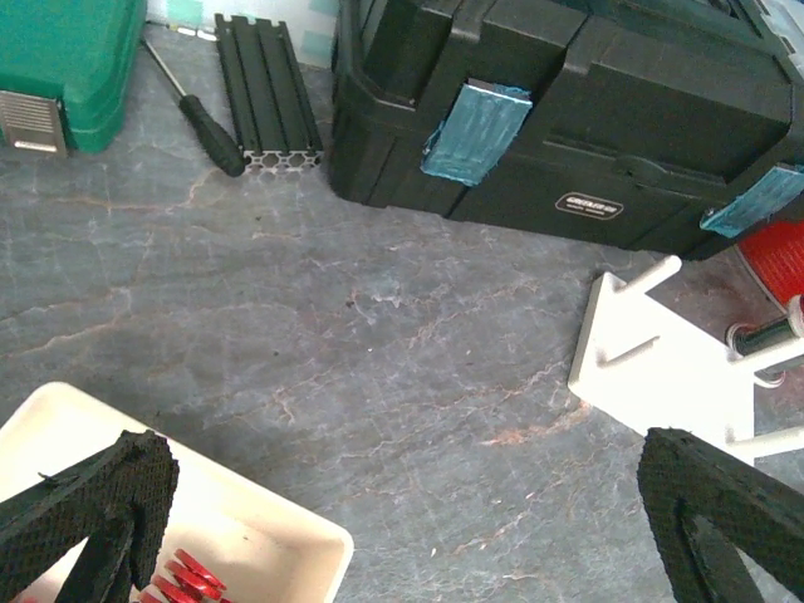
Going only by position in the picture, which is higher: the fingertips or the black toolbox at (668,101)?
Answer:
In the picture, the black toolbox at (668,101) appears higher than the fingertips.
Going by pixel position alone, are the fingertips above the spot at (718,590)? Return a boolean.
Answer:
True.
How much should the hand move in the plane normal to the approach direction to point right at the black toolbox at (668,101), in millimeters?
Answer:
The gripper should go 161 mm to the right and 57 mm up.
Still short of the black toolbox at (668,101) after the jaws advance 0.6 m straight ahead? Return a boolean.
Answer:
False
